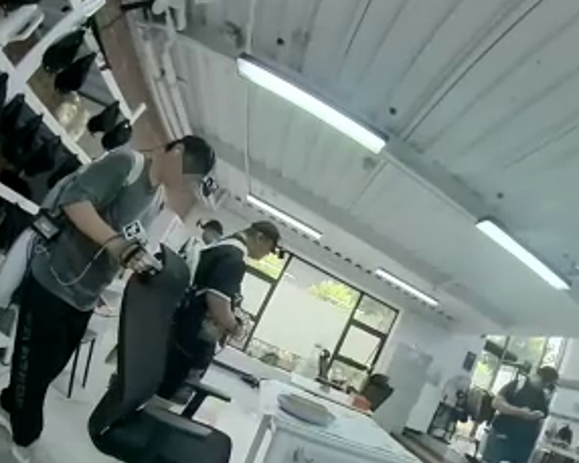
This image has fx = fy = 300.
From where this photo was taken, how far away is point (247, 83)? Answer: 3.06 metres
please estimate depth for point (191, 98) Answer: 3.82 metres
Which sits further from the lens, point (460, 306) or point (341, 275)? Answer: point (341, 275)
how far point (541, 162) from point (460, 306) Answer: 3.10 metres
What depth would a depth sensor at the camera report for point (541, 162)? Answer: 1.77 metres
How far from the camera would you say point (401, 391) is? Answer: 4.42 metres
From where this photo was taken, how far away is point (565, 174)? Answer: 1.67 metres
Measure point (401, 391) to point (565, 174), straight line. Answer: 4.25 metres
